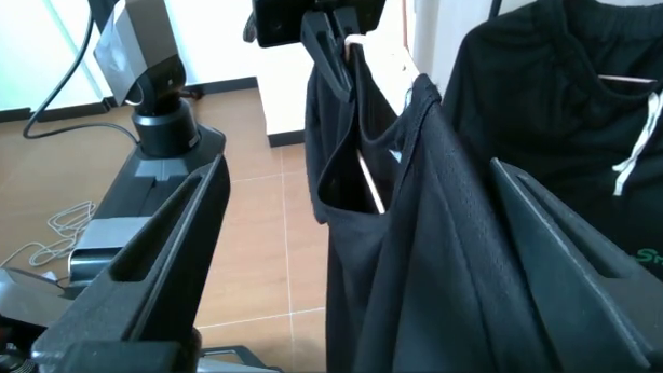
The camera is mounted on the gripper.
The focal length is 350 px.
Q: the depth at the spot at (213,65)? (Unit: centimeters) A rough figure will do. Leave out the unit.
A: 241
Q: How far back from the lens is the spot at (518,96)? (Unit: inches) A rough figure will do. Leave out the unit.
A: 20
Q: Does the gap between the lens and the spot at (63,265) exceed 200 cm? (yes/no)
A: No
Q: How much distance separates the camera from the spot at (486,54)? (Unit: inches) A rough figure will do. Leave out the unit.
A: 20
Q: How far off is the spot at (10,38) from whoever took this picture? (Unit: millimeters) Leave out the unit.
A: 2185
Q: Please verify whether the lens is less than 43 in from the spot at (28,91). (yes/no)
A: No
